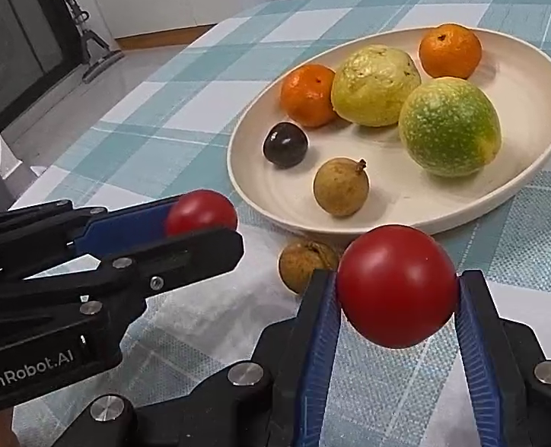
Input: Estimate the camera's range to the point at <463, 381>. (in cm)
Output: 14.9 centimetres.
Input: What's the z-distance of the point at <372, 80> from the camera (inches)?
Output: 9.3 inches.
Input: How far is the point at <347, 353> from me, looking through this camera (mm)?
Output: 177 millimetres.
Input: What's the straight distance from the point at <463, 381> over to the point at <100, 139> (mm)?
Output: 383 millimetres.
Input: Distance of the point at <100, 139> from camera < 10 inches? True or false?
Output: False.
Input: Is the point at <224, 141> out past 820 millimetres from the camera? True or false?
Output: False.
